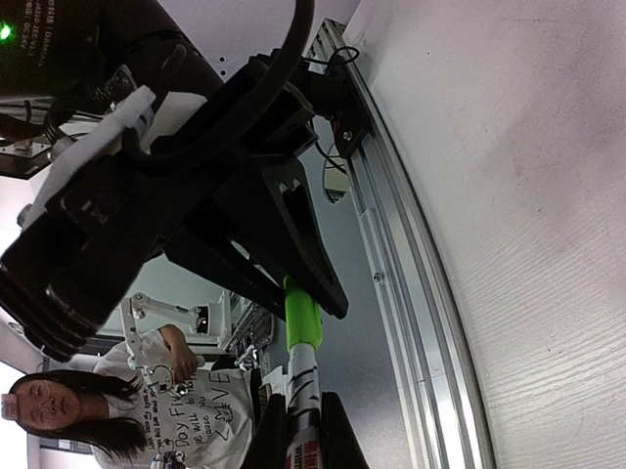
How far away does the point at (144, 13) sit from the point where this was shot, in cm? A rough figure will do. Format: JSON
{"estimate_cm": 13}
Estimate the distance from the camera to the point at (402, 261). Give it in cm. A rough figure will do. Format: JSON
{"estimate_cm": 34}
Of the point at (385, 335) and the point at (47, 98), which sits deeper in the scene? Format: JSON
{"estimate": "point at (385, 335)"}
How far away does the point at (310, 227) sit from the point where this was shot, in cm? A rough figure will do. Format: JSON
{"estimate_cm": 16}
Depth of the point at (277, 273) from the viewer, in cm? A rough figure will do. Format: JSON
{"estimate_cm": 16}
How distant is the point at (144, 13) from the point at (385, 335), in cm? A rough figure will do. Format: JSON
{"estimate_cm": 35}
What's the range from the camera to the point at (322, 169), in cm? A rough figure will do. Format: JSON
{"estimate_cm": 54}
